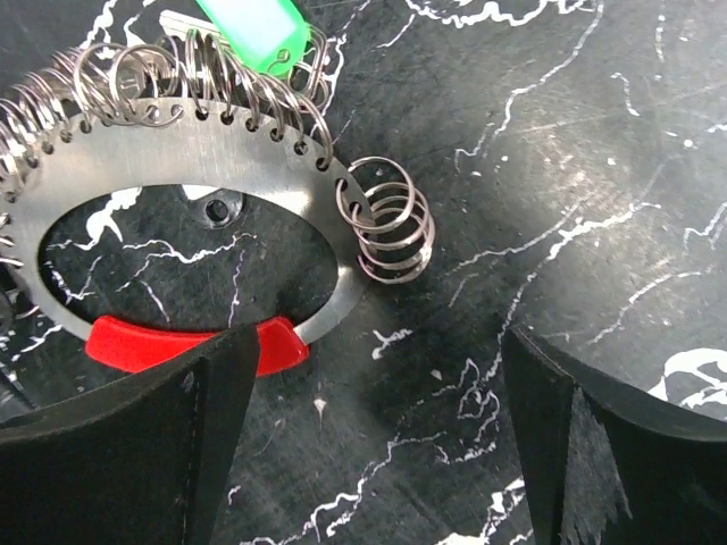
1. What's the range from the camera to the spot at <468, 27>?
Roughly 13.7 centimetres from the viewpoint.
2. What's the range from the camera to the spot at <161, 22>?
Roughly 15.7 centimetres from the viewpoint.
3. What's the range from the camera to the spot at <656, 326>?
Roughly 14.2 centimetres from the viewpoint.
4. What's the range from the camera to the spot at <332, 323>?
Roughly 16.6 centimetres from the viewpoint.
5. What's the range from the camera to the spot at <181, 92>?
Roughly 16.0 centimetres from the viewpoint.
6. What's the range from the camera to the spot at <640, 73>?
Roughly 13.0 centimetres from the viewpoint.
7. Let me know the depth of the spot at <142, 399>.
Estimated at 9.0 centimetres.
